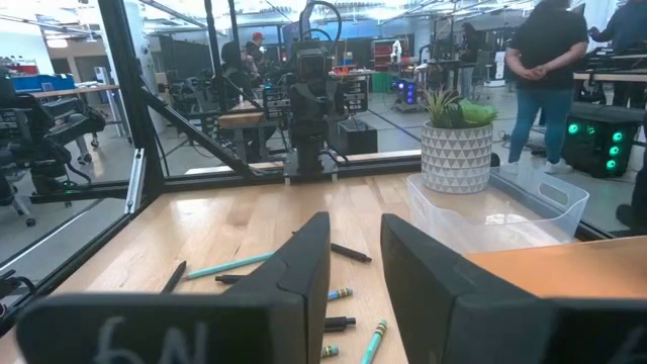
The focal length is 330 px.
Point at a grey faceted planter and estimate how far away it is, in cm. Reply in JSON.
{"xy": [457, 150], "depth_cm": 60.7}
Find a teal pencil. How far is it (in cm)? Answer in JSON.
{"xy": [209, 271], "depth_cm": 43.3}
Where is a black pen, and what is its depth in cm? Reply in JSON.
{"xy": [176, 277], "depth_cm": 42.3}
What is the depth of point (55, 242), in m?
0.553
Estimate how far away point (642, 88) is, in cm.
260.2
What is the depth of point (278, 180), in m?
0.766
